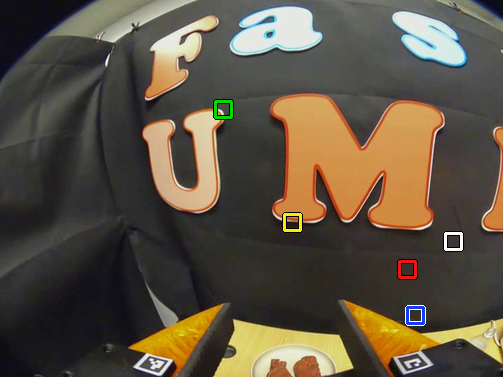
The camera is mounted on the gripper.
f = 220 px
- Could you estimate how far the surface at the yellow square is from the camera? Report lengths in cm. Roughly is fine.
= 50
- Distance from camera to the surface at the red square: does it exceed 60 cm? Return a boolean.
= False
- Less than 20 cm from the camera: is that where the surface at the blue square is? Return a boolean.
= False
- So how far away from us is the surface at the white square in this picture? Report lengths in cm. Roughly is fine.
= 33
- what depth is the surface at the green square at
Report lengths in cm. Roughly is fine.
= 51
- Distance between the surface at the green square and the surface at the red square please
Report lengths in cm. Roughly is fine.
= 63
